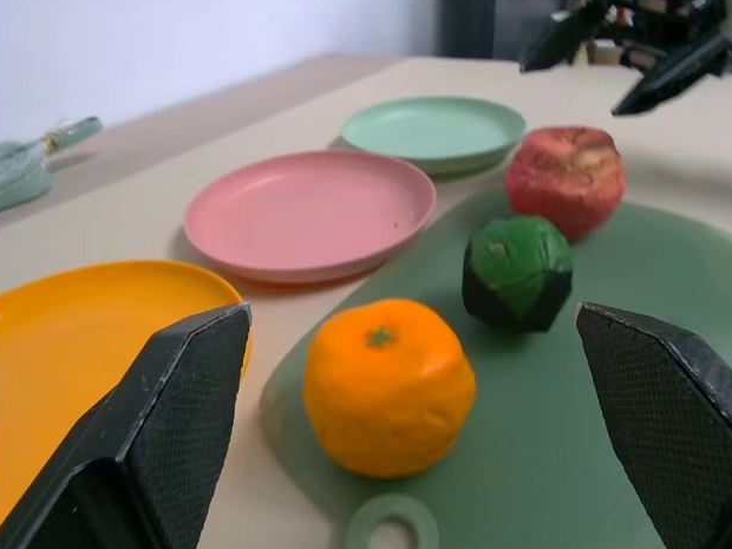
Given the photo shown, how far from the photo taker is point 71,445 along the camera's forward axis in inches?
2.29

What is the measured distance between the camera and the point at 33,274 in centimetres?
34.4

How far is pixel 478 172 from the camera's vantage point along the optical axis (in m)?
0.431

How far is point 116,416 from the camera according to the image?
61mm

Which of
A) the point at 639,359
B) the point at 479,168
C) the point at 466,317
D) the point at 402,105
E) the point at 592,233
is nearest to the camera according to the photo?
the point at 639,359

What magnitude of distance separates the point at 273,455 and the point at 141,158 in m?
0.442

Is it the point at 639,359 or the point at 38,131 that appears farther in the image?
the point at 38,131

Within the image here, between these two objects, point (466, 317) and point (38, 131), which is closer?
point (466, 317)

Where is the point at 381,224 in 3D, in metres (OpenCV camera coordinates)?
(0.012, -0.038, 0.358)

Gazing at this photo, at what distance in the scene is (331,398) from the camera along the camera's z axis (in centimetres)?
16.6

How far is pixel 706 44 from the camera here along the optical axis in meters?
0.269

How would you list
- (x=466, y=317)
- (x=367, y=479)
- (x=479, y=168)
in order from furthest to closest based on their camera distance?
(x=479, y=168)
(x=466, y=317)
(x=367, y=479)

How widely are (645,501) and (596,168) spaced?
0.248 m

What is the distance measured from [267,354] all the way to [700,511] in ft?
0.708

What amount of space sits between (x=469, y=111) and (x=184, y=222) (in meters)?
0.357

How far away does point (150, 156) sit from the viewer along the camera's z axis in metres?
0.533

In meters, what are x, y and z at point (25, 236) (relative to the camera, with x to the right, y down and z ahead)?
(-0.289, -0.032, 0.395)

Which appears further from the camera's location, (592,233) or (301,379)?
(592,233)

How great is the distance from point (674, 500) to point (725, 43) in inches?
12.14

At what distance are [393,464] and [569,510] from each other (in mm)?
69

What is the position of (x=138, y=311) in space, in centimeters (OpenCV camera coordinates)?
(-14.0, 2.3, 28.7)

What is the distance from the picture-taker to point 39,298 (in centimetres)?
29.0

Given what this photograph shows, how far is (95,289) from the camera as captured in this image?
0.299 metres
